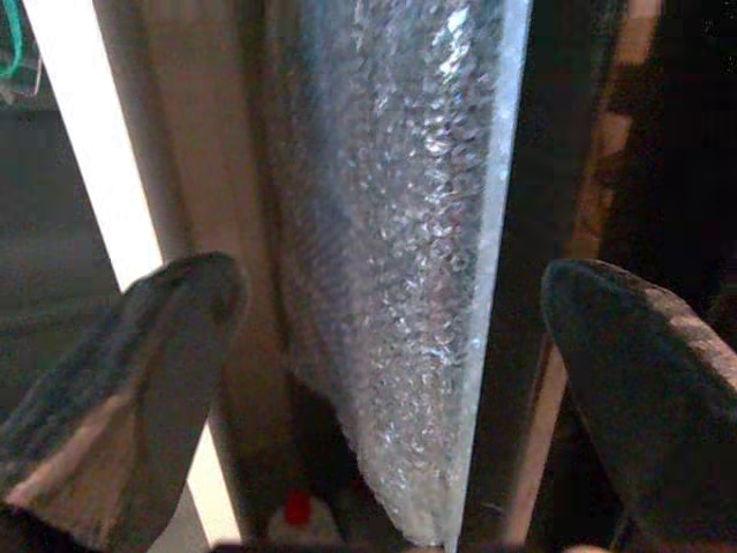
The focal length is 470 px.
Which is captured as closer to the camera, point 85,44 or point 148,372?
point 148,372

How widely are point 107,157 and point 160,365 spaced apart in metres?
0.131

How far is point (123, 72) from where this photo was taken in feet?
0.541

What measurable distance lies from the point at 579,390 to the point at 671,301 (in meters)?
0.025

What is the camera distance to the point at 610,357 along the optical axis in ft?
0.258

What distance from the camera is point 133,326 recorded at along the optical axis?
6.5 cm

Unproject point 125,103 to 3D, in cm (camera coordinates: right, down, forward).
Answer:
(-8.5, -6.1, 16.2)

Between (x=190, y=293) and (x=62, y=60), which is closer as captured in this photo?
(x=190, y=293)

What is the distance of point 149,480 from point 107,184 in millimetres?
136

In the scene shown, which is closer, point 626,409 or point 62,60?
point 626,409

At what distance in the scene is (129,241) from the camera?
17.7 cm

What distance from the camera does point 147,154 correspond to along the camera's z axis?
0.589 ft

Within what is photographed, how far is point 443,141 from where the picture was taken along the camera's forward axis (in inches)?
5.84

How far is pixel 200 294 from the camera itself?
7.8 centimetres

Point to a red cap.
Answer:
(301,514)

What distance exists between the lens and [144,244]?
180 mm

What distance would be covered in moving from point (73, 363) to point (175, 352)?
0.013 meters

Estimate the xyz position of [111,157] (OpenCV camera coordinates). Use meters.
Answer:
(-0.092, -0.042, 0.165)
